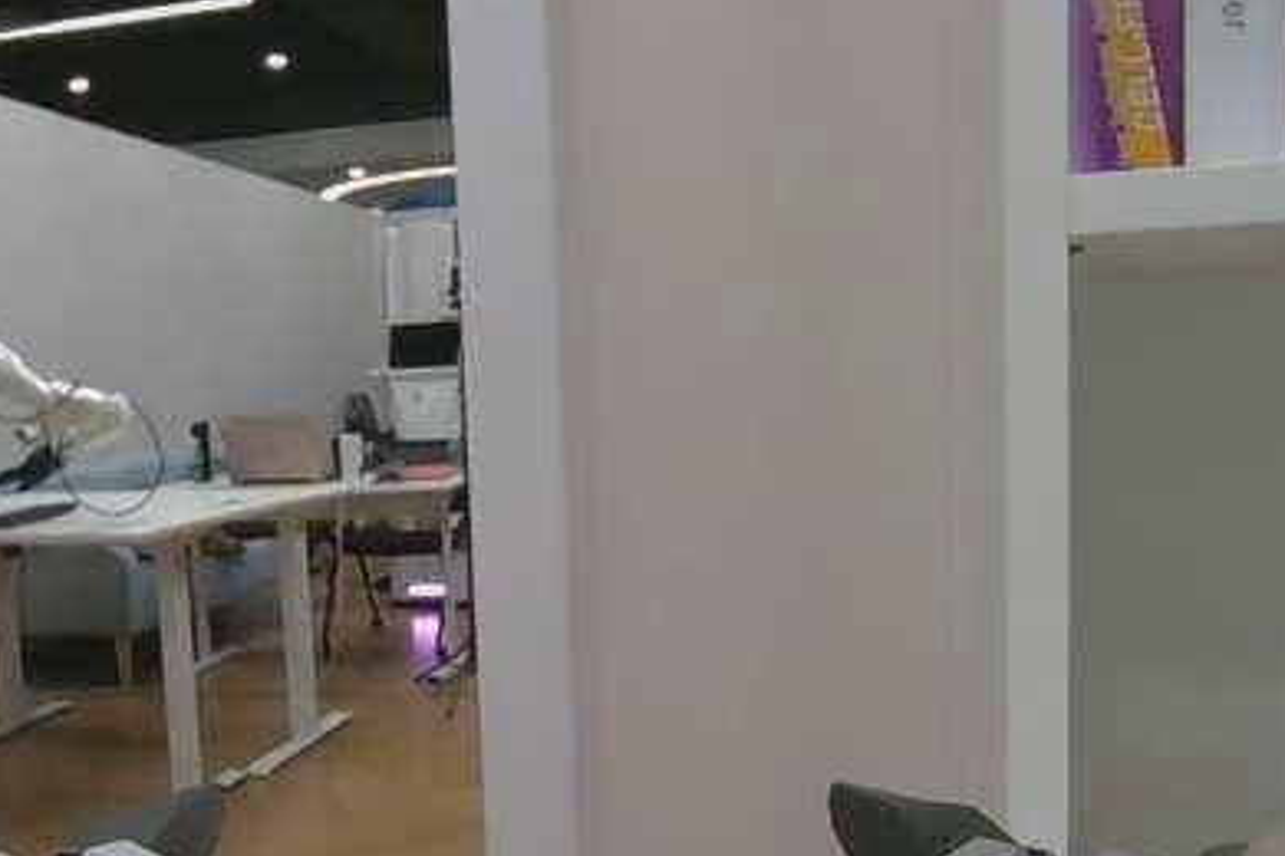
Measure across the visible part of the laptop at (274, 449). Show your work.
Real size: about 38.3 cm
Opposite edges: (222, 449), (334, 449)
Size in pixels = 334 - 222 = 112 px
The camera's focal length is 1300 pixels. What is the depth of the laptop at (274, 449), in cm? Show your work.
Distance from the camera = focal length * real size / size in pixels = 1300 * 38.3 / 112 = 444.6 cm
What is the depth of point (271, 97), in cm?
689.9
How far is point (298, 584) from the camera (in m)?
3.69
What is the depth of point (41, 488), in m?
3.25
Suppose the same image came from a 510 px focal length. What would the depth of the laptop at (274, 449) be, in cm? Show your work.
Distance from the camera = focal length * real size / size in pixels = 510 * 38.3 / 112 = 174.4 cm
